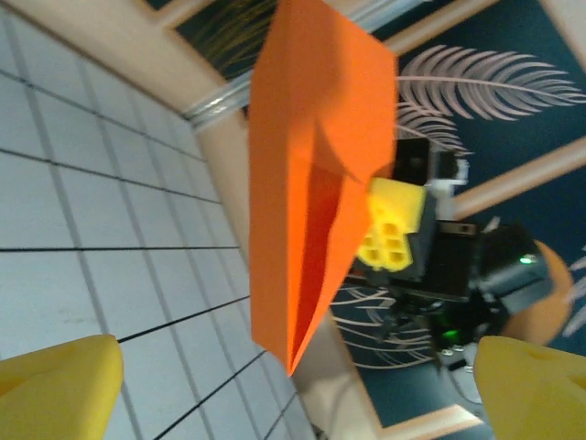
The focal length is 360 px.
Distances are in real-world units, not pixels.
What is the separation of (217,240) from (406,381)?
1.491ft

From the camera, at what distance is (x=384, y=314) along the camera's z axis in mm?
719

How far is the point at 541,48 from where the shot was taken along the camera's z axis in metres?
0.672

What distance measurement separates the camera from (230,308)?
59.7cm

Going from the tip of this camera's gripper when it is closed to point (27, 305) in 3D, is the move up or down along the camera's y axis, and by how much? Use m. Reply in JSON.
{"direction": "down", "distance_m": 0.033}

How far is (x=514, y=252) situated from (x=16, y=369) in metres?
0.335

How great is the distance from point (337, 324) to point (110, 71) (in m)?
0.612

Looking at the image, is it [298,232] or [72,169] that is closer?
[298,232]

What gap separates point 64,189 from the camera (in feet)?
1.247

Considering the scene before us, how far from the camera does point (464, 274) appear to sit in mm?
242

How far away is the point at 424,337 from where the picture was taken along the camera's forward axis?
698 mm

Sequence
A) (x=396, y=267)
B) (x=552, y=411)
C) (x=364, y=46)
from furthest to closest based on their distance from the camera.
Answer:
(x=396, y=267)
(x=364, y=46)
(x=552, y=411)

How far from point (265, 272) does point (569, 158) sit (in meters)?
0.706

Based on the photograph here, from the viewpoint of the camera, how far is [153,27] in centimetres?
56.9

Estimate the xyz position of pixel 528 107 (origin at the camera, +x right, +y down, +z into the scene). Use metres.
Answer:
(0.445, -0.214, 0.672)

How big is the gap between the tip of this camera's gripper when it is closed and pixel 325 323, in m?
0.675

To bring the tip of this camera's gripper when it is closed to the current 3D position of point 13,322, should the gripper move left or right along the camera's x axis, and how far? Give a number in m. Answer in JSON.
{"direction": "left", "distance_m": 0.214}

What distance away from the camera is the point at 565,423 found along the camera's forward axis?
0.065 m

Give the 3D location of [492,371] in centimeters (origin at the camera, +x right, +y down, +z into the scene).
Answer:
(4.9, 3.6, 8.7)

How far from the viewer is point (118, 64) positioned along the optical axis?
600mm

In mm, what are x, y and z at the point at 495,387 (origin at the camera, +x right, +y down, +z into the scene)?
(49, 39, 86)

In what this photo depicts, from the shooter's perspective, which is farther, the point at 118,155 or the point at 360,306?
the point at 360,306

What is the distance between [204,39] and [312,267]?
0.608 m

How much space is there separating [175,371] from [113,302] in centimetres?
10.9

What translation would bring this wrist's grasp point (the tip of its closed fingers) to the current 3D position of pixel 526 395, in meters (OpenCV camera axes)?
(0.048, 0.002, -0.018)

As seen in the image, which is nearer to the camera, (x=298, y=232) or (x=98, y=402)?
(x=98, y=402)

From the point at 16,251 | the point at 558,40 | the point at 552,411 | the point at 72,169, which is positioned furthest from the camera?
the point at 558,40
